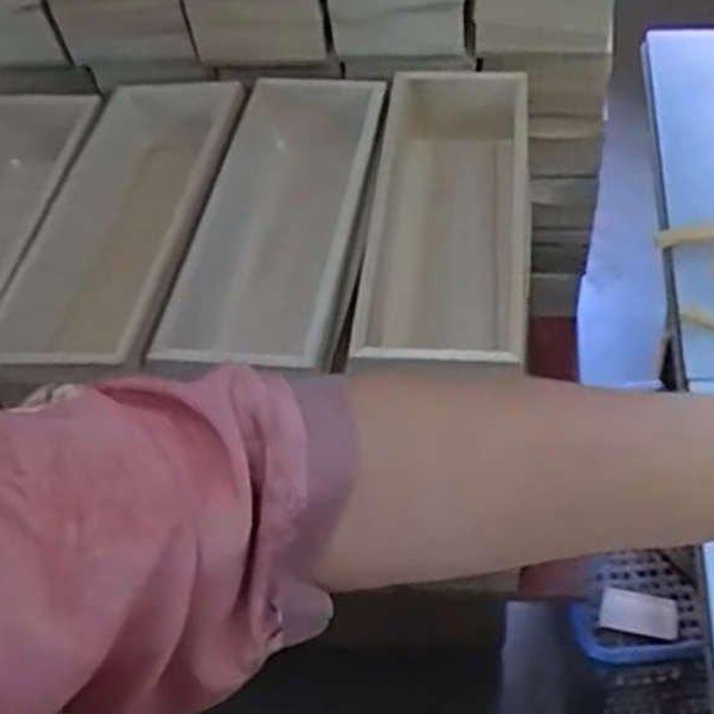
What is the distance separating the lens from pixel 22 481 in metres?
0.24

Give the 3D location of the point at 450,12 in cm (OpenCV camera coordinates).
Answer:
(7.1, -25.5, 65.9)

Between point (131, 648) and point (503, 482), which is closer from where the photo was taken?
point (131, 648)

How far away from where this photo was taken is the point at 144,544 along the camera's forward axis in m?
0.24

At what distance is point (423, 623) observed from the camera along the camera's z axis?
1.04 meters

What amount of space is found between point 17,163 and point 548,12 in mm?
446

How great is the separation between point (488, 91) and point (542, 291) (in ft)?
0.86

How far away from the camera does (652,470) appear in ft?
0.94

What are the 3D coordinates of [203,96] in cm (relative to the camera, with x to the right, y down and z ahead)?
(-11.8, -20.1, 70.1)

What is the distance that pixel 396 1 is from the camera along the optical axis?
655 millimetres

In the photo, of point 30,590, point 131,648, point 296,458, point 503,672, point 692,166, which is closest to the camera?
point 30,590

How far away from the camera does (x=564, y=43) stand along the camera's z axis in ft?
2.18

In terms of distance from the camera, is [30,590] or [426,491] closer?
[30,590]

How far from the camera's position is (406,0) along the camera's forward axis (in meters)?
0.65

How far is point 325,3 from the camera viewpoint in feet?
2.18

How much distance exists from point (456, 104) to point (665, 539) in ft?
1.49

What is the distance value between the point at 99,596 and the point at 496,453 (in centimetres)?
13.7

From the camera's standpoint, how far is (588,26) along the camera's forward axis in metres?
0.65

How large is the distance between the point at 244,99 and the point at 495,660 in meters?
0.74

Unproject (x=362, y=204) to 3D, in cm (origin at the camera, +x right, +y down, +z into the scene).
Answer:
(0.5, -10.4, 60.3)

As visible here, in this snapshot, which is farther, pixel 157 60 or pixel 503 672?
pixel 503 672

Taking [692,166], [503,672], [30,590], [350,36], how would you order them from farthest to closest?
1. [503,672]
2. [692,166]
3. [350,36]
4. [30,590]

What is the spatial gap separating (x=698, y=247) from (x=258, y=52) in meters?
0.37
